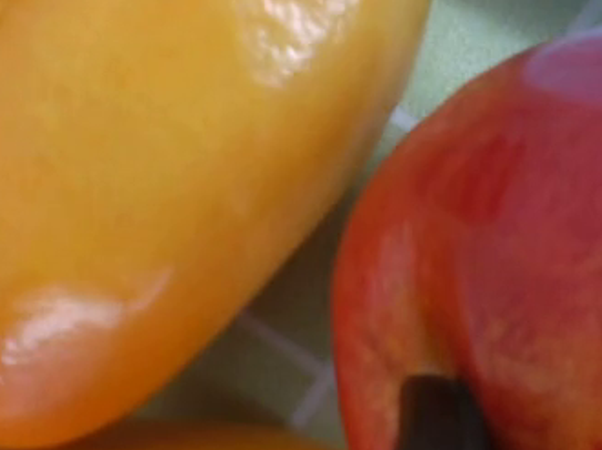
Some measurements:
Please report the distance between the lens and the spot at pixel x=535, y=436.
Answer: about 10.5 centimeters
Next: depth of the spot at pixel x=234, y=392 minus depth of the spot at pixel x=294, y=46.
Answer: about 6.6 centimeters
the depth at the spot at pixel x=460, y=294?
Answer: about 11.3 centimeters
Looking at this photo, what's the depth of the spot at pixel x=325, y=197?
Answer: about 17.0 centimeters
